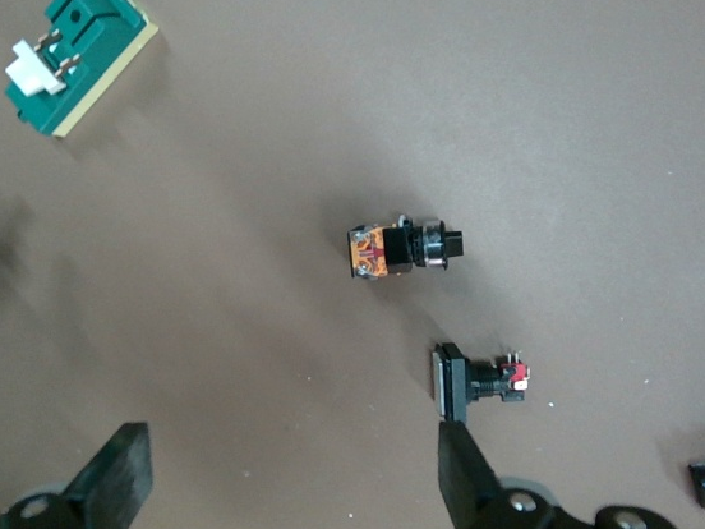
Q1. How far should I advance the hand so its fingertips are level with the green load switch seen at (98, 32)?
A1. roughly 20.0 cm

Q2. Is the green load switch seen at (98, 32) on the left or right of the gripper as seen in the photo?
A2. left

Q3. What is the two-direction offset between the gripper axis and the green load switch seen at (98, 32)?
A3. 14.4 cm to the left / 19.4 cm up

